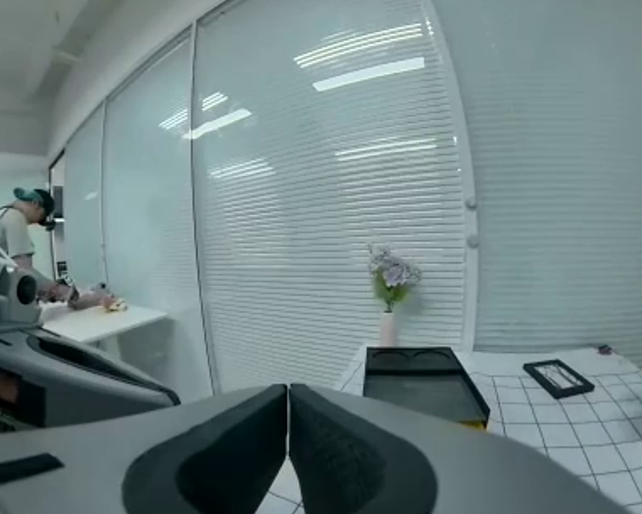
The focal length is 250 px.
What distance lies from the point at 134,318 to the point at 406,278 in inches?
51.88

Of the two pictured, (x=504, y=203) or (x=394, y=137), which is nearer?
(x=504, y=203)

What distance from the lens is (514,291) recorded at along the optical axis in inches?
26.66

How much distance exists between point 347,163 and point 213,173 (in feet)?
2.011

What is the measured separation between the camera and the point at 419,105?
0.735 meters

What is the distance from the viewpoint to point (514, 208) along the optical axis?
0.664 metres

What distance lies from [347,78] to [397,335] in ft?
2.883

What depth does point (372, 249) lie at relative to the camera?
0.724 meters

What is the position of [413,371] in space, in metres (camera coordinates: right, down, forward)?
(0.193, 0.232, 0.492)

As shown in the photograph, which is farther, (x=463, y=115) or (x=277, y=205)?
(x=277, y=205)

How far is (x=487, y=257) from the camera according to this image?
70.4 centimetres

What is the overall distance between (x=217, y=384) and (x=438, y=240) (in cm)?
120.7

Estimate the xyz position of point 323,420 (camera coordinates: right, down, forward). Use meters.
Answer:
(0.002, 0.053, 0.074)

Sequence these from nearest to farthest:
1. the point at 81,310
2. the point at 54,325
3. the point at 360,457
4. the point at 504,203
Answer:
the point at 360,457
the point at 504,203
the point at 54,325
the point at 81,310

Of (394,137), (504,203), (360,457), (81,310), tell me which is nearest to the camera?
(360,457)

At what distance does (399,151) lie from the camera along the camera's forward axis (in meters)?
0.773

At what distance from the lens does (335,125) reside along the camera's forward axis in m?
0.840

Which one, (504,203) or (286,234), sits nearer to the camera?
(504,203)

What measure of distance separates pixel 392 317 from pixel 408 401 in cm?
33.8

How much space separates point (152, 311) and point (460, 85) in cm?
174.0

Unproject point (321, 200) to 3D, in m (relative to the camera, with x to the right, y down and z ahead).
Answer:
(0.005, -0.197, 0.880)

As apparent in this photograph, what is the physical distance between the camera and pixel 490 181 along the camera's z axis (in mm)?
686

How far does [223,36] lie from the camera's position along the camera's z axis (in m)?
0.994
